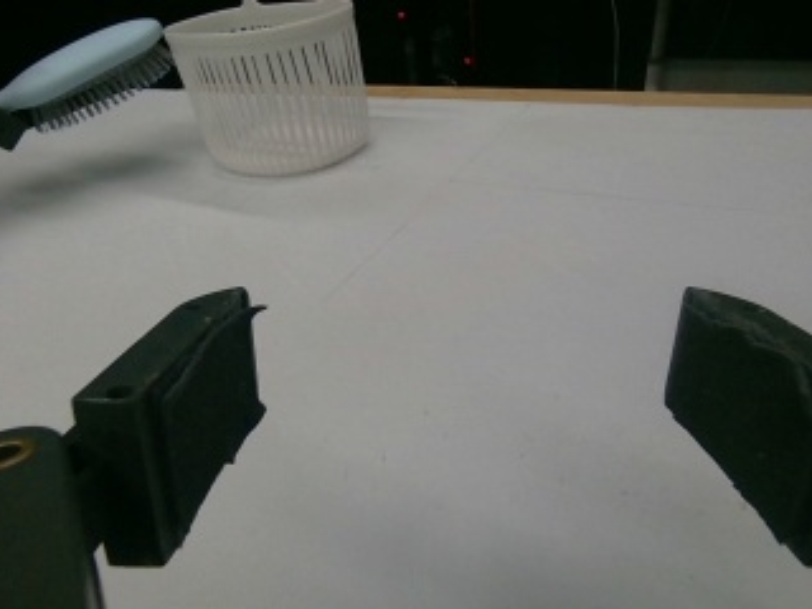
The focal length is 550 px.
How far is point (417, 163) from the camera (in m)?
0.371
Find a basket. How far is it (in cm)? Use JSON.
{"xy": [267, 57], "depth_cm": 32.8}
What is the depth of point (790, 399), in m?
0.074
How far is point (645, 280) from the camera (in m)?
0.238
